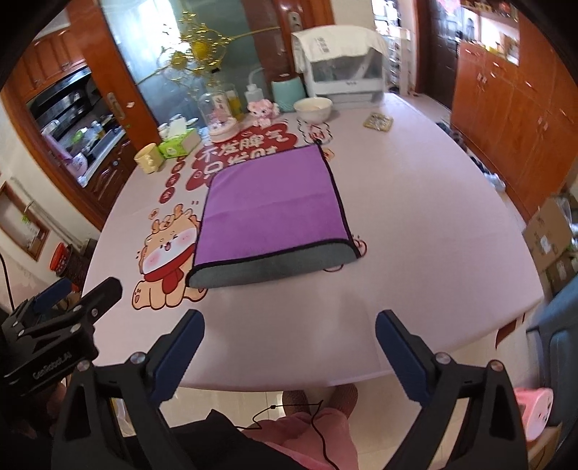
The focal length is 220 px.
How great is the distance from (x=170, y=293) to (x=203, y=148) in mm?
511

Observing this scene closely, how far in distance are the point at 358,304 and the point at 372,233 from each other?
128mm

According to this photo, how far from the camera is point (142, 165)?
0.618 m

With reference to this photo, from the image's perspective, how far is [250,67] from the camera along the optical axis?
60.7 cm

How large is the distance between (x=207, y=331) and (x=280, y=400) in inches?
30.62

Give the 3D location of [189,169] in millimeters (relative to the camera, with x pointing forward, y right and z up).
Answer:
(602, -310, 246)

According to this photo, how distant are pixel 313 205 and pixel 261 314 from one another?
0.221 meters

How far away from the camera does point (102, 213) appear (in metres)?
1.108

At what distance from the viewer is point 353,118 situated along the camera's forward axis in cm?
58.3

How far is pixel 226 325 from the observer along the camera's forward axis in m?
0.326

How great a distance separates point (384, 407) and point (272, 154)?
1.075 m

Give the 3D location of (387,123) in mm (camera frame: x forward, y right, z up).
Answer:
(533, 290, 370)

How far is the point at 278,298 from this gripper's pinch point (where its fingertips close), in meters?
0.209

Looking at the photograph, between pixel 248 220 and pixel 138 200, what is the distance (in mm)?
460

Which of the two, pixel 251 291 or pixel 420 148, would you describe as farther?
pixel 420 148

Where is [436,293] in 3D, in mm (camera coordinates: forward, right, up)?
(282, 227, -70)

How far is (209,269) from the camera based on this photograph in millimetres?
357

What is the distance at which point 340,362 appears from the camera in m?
0.268

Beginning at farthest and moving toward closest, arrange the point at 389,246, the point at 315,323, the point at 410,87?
the point at 410,87 > the point at 389,246 > the point at 315,323

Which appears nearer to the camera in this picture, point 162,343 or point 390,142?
point 162,343

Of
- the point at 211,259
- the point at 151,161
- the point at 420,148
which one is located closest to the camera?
the point at 211,259

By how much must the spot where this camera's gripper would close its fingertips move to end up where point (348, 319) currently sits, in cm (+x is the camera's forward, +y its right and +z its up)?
(16.7, 8.3, -6.4)

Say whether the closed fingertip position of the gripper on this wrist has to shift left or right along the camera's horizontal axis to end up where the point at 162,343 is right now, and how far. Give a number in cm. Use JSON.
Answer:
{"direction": "left", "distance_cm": 5.7}

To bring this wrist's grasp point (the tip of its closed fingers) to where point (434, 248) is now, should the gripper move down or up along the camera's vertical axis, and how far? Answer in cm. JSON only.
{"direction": "up", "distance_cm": 3.7}

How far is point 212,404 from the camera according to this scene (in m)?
0.871

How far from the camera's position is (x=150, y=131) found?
731 mm

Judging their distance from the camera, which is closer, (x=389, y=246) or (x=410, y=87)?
(x=389, y=246)
